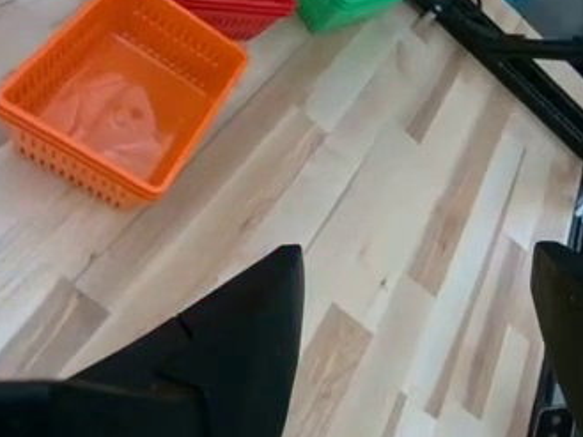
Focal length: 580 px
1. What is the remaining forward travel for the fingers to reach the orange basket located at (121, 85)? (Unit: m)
0.357 m.
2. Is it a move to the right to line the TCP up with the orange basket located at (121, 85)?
no
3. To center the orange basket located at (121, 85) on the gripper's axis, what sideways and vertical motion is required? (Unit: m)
0.207 m left, 0.037 m down.
